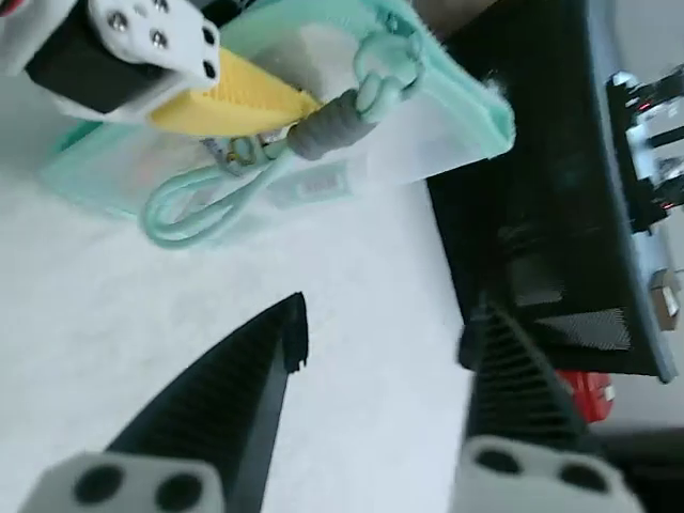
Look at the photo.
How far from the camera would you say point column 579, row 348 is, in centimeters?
58.7 cm

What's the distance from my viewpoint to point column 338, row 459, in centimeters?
36.2 cm

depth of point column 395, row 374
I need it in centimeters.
42.7 cm

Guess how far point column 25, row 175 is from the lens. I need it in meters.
0.257 m

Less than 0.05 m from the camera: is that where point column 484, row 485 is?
Nope

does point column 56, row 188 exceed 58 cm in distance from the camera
Nope

